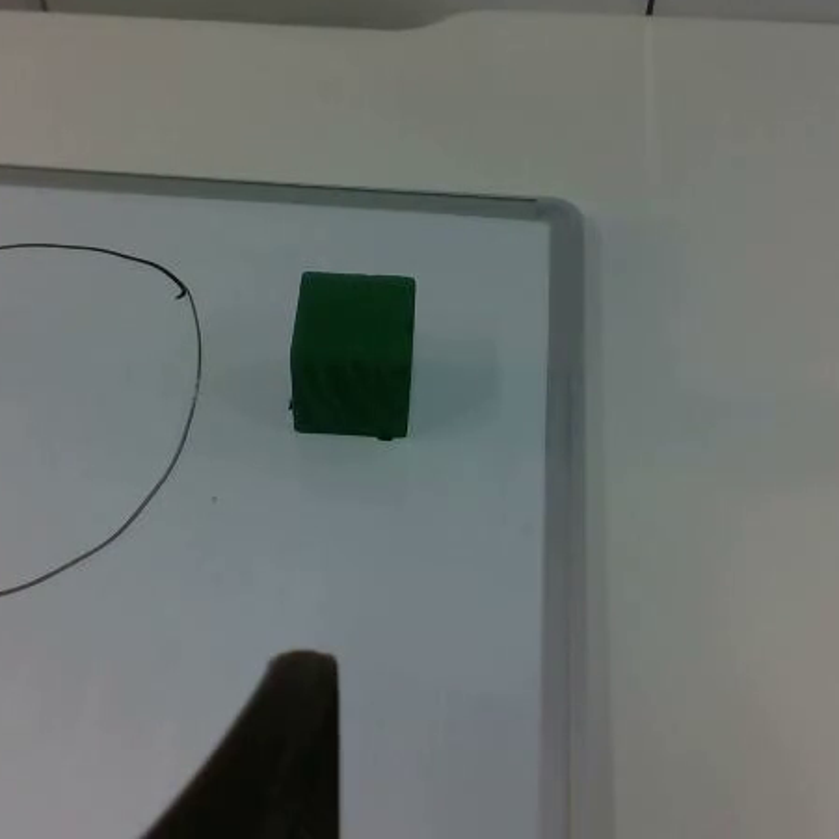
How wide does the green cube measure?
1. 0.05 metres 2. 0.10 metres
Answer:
1.
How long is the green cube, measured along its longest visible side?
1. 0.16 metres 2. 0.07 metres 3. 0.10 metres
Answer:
2.
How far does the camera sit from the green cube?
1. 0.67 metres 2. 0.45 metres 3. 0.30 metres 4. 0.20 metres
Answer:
2.
